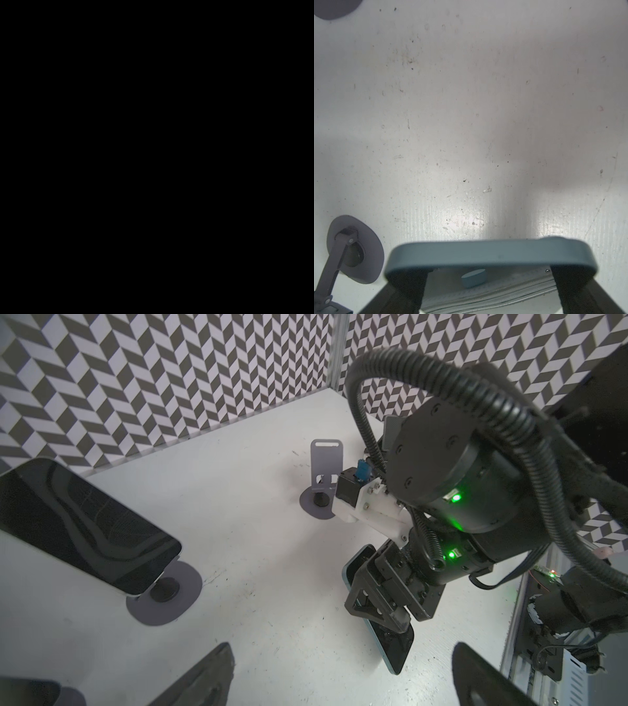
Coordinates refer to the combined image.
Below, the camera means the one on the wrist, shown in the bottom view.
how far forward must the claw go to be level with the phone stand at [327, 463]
32.9 centimeters or so.
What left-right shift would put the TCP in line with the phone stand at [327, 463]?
1.4 centimeters left, more or less.
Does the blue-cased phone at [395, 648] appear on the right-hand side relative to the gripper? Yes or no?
Yes
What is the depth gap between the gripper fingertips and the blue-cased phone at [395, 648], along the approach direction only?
About 11.9 centimeters along the axis.
